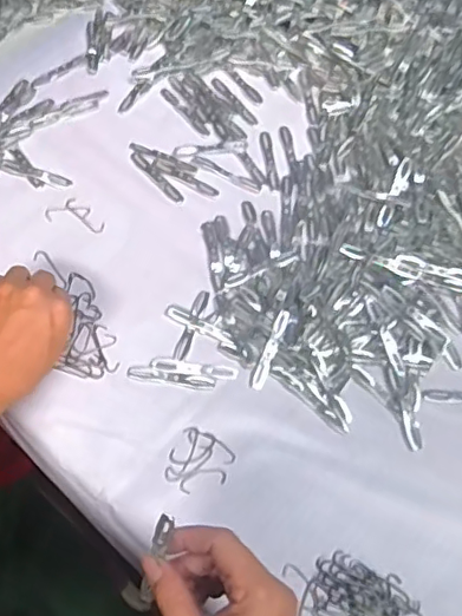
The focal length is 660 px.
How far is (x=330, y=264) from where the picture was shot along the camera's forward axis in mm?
592

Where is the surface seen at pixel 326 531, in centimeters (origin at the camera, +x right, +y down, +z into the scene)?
(7.0, 16.7, 49.2)

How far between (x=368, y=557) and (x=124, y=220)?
0.344 m

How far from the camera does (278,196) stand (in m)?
0.628

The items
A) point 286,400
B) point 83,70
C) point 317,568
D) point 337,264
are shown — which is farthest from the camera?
point 83,70

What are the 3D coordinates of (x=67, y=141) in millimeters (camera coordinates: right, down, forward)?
(-156, -159, 624)

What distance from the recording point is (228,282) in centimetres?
57.4

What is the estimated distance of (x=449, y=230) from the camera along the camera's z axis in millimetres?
613

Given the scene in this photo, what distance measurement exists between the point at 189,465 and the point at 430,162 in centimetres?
35.9

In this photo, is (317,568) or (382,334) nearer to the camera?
(317,568)

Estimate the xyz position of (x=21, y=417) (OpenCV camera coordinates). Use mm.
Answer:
(-162, 85, 490)

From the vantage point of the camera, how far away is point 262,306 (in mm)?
564

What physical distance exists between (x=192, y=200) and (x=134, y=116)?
0.370ft

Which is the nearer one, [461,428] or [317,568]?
[317,568]

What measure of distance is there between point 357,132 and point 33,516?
34.59 inches

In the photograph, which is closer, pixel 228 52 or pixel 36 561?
pixel 228 52

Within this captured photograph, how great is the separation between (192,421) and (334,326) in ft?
0.475

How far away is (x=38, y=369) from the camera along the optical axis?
1.449ft

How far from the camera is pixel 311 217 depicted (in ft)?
2.027

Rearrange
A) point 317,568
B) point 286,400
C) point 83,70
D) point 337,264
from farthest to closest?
point 83,70 > point 337,264 > point 286,400 > point 317,568

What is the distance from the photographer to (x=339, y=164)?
65.1 centimetres

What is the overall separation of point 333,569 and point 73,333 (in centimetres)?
27.1

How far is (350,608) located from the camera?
46.6cm
